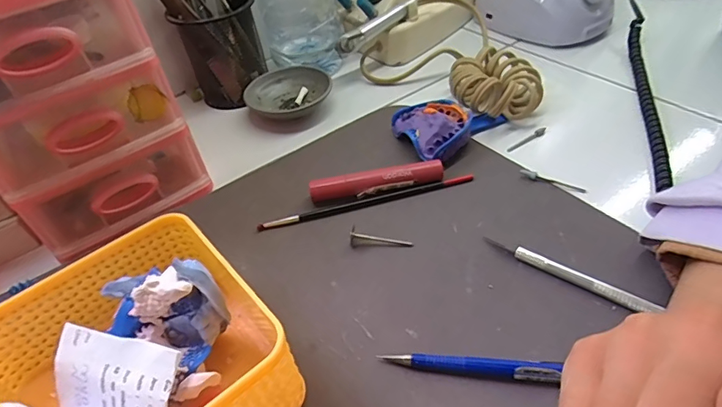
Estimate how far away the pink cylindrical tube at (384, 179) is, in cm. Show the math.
Edge pixels: (308, 193), (444, 169)
Real size parallel to the image plane ≈ 10.9 cm
Size in the image = √((444 − 308)² + (193 − 169)²) = 138 px
Focal length ≈ 450 px
Depth = focal length × real size / size in the image = 450 × 10.9 / 138 = 35.5 cm
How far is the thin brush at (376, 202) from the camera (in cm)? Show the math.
Edge pixels: (257, 228), (473, 178)
Real size parallel to the image plane ≈ 17.4 cm
Size in the image = √((473 − 257)² + (228 − 178)²) = 222 px
Depth = focal length × real size / size in the image = 450 × 17.4 / 222 = 35.3 cm
